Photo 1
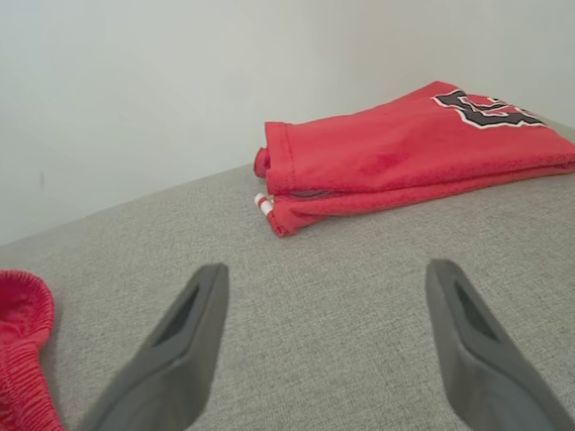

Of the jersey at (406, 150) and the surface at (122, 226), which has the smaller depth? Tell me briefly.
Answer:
Closer: the jersey at (406, 150)
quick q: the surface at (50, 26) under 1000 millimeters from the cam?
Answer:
Yes
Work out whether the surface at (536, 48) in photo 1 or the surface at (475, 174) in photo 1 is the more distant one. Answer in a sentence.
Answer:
The farther one is the surface at (536, 48) in photo 1.
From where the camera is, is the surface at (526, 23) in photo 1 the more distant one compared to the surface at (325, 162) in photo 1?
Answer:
Yes
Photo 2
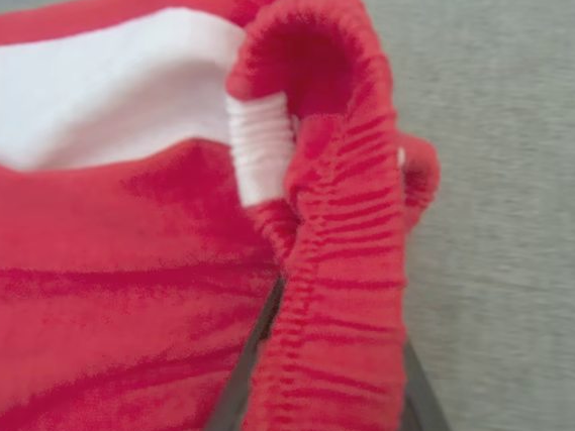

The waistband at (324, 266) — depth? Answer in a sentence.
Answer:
The waistband at (324, 266) sits about 78 millimeters away.
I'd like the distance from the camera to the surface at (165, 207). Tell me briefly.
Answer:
119 millimeters or so.
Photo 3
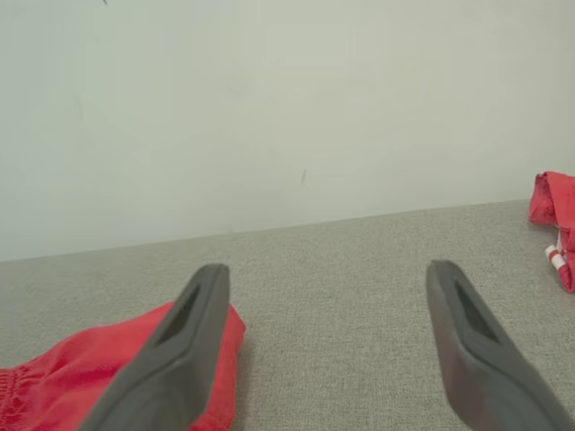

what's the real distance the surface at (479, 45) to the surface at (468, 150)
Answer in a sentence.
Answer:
It comes to 121 millimeters.
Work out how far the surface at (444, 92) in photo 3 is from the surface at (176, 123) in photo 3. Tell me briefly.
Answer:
Somewhere around 339 millimeters.
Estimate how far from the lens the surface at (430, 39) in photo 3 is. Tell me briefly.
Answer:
Looks like 570 millimeters.
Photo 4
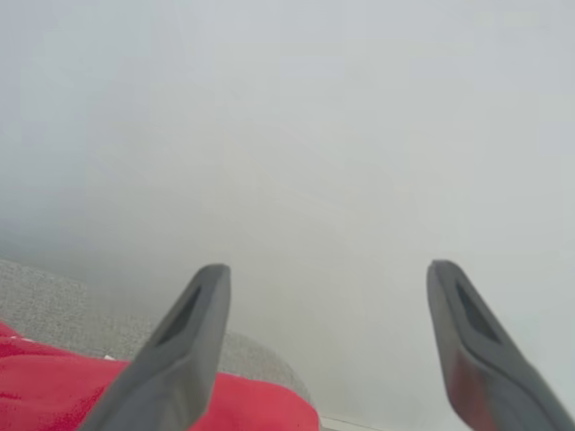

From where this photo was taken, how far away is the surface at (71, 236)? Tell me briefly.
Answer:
About 403 millimeters.
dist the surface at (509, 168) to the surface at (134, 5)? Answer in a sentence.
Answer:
I'd say 272 millimeters.
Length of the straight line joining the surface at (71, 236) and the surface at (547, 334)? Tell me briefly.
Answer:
Approximately 451 millimeters.
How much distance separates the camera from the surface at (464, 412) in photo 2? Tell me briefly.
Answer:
Depth: 94 millimeters.
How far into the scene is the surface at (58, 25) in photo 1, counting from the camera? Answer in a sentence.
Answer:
I'd estimate 554 millimeters.
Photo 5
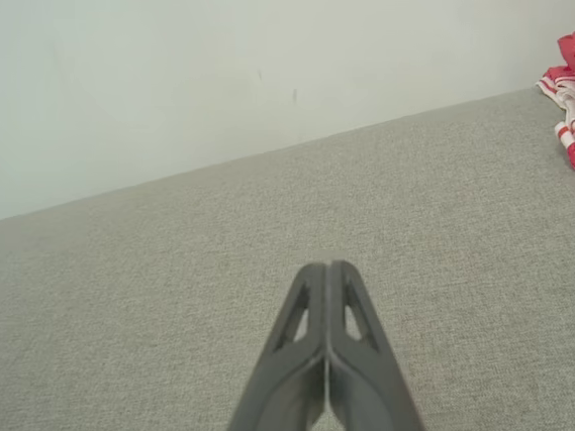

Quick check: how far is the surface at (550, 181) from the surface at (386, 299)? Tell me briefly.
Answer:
roughly 134 millimeters
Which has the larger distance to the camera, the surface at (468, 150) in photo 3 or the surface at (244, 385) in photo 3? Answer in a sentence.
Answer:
The surface at (468, 150) in photo 3 is more distant.
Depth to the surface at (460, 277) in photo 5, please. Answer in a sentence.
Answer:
The depth is 251 millimeters.
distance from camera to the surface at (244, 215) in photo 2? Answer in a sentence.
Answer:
I'd say 114 millimeters.
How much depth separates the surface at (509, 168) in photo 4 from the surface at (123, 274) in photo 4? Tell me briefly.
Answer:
About 66 millimeters.
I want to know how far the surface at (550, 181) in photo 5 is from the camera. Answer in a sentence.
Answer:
I'd say 292 millimeters.
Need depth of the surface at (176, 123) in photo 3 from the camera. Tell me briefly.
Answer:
About 669 millimeters from the camera.
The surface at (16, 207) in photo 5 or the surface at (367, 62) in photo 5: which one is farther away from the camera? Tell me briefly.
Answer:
the surface at (16, 207) in photo 5
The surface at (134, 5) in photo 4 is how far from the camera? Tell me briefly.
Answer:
Maybe 304 millimeters.
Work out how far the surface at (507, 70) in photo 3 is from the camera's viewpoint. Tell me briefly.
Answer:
Roughly 562 millimeters from the viewpoint.
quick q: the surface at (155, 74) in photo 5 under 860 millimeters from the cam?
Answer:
Yes
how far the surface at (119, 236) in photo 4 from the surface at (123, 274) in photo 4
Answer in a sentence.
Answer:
I'd say 40 millimeters.
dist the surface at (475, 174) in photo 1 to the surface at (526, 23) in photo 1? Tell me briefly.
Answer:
Approximately 433 millimeters.
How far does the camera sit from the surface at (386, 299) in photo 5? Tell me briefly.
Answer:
Estimated at 256 millimeters.
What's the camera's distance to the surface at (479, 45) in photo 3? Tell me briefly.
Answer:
Looks like 561 millimeters.
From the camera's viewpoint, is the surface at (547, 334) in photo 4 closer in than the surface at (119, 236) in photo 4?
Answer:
No
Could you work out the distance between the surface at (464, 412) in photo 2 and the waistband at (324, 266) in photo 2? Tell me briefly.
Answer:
About 47 millimeters.
